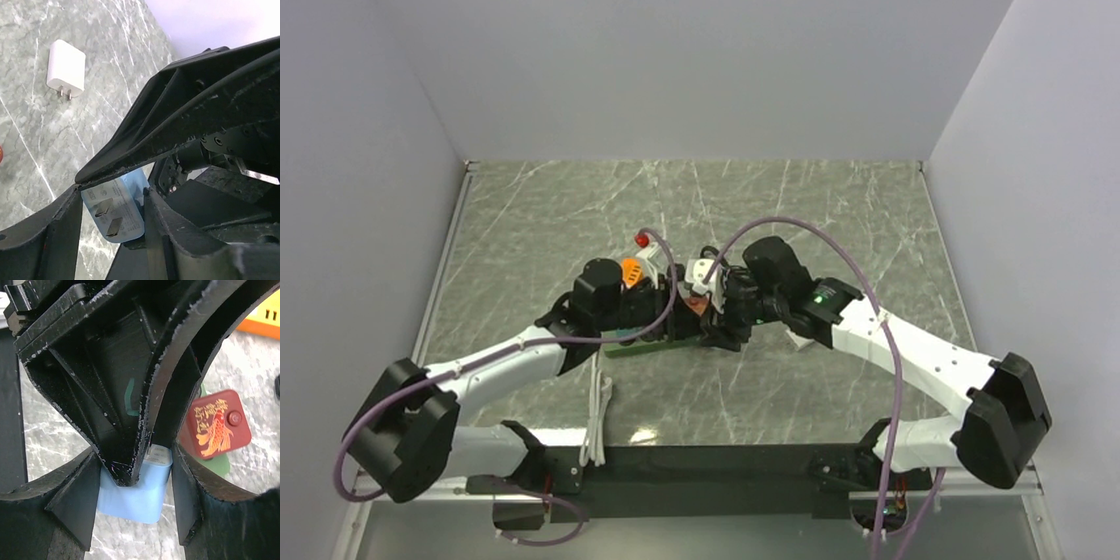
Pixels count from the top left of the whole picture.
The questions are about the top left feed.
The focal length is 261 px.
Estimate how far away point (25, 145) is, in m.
0.29
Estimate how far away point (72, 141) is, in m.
0.34
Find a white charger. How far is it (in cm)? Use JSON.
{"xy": [66, 68], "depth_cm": 32.9}
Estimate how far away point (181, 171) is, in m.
0.50
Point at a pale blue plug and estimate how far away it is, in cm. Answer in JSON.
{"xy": [118, 214], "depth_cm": 14.2}
